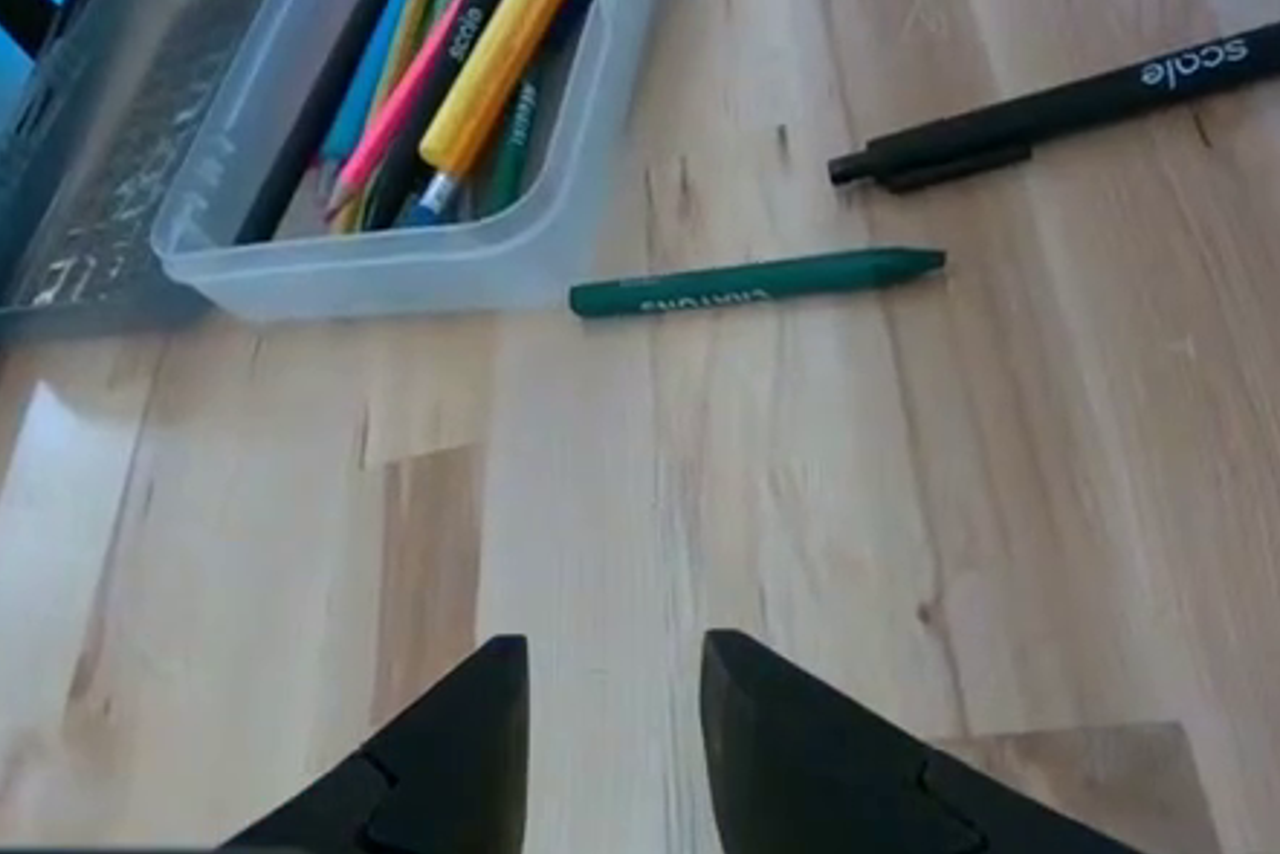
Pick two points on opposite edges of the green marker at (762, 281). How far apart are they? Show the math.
Physical size: about 8.8 cm
Opposite edges: (571, 303), (945, 262)
Size in pixels = sqrt((945 - 571)^2 + (303 - 262)^2) = 376 px
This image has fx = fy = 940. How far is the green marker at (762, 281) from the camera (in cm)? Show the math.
Depth = focal length * physical size / size in pixels = 940 * 8.8 / 376 = 22.0 cm
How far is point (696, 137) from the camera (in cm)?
25.6
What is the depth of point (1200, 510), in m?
0.163
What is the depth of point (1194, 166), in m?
0.192
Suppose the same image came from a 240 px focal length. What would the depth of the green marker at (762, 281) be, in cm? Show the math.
Depth = focal length * physical size / size in pixels = 240 * 8.8 / 376 = 5.6 cm
